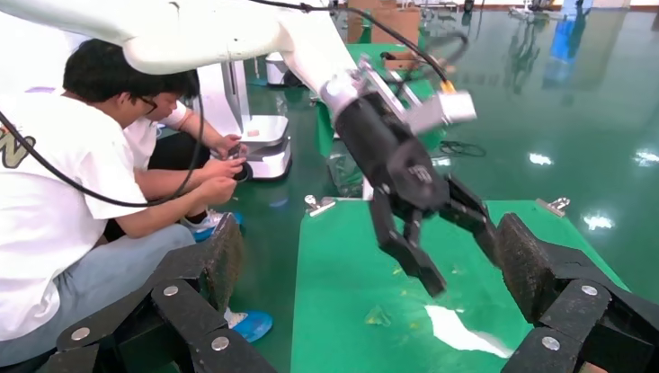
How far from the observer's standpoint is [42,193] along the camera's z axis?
57.9 centimetres

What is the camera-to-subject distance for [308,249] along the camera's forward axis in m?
0.785

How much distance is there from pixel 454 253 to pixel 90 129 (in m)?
0.675

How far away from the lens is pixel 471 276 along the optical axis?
2.300 feet

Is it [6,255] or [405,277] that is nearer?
[6,255]

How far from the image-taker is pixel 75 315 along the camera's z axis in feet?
2.047

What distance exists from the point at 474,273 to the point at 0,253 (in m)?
0.742

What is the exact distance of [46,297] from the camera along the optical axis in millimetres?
587

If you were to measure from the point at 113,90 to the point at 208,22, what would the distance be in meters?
0.395

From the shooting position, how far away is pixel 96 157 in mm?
629

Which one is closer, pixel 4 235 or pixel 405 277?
pixel 4 235

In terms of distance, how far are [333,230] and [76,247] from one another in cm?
46.0

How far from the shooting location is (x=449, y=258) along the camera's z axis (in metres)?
0.745

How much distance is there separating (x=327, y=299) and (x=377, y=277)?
4.05 inches

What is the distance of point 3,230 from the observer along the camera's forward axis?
55.1 centimetres

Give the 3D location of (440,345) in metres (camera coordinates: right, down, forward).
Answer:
(0.167, 0.241, 0.579)

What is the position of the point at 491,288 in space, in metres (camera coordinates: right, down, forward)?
(0.284, 0.178, 0.672)

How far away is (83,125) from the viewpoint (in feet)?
2.085

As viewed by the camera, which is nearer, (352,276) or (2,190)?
(2,190)

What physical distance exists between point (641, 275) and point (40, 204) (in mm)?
1014

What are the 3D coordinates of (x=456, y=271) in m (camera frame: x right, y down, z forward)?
(0.234, 0.158, 0.711)
